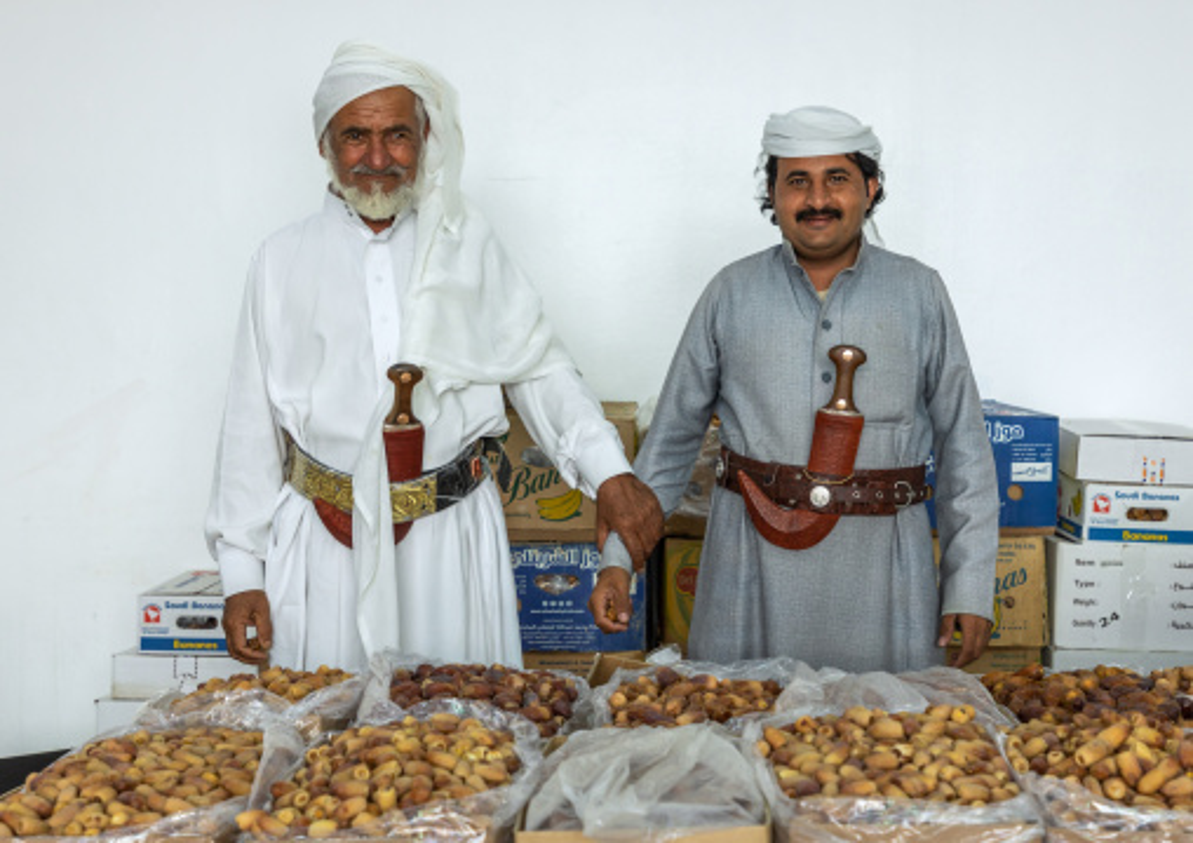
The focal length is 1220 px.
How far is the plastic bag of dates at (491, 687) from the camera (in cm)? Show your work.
Edges: (366, 687), (590, 709)
True size ≈ 35.5 cm
Size in the image = √((590 − 366)² + (709 − 687)²) = 225 px
Distance from the camera = focal length × true size / size in the image = 1220 × 35.5 / 225 = 192.5 cm
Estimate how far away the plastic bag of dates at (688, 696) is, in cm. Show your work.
Edges: (592, 696), (783, 691)
True size ≈ 29.8 cm
Size in the image = √((783 − 592)² + (696 − 691)²) = 191 px
Distance from the camera = focal length × true size / size in the image = 1220 × 29.8 / 191 = 190.3 cm
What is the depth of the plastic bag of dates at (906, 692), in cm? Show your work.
Edges: (823, 697), (1010, 715)
True size ≈ 28.1 cm
Size in the image = √((1010 − 823)² + (715 − 697)²) = 188 px
Distance from the camera = focal length × true size / size in the image = 1220 × 28.1 / 188 = 182.4 cm
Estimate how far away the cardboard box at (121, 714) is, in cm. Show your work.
Edges: (94, 702), (148, 703)
True size ≈ 15.5 cm
Size in the image = √((148 − 94)² + (703 − 702)²) = 54 px
Distance from the camera = focal length × true size / size in the image = 1220 × 15.5 / 54 = 350.2 cm
